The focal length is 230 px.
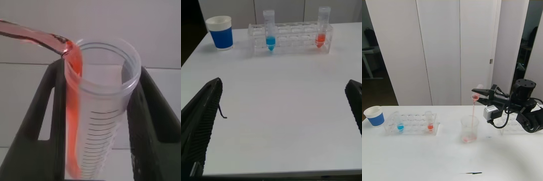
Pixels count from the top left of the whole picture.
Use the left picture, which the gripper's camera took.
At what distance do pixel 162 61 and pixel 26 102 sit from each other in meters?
0.692

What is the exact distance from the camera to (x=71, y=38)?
1128mm

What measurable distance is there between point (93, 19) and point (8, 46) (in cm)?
43.6

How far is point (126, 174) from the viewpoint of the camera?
0.960 m

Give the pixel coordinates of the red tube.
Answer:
[94,115]

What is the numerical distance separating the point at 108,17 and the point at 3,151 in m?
0.778

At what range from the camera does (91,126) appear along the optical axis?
4.76 inches

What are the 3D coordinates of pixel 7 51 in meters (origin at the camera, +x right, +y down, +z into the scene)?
(-0.406, -0.189, 1.102)

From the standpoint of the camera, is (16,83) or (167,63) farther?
(167,63)

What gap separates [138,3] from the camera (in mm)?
1127

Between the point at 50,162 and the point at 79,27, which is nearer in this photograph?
the point at 50,162

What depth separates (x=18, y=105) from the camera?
1.046 meters

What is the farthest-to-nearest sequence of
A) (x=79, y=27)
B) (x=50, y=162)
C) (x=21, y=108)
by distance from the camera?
1. (x=79, y=27)
2. (x=21, y=108)
3. (x=50, y=162)

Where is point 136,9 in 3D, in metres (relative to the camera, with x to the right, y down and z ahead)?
(0.223, -0.396, 1.130)

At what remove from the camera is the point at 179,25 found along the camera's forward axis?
114.8cm

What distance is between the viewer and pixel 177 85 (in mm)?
1194

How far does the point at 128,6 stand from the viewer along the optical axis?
112.8cm
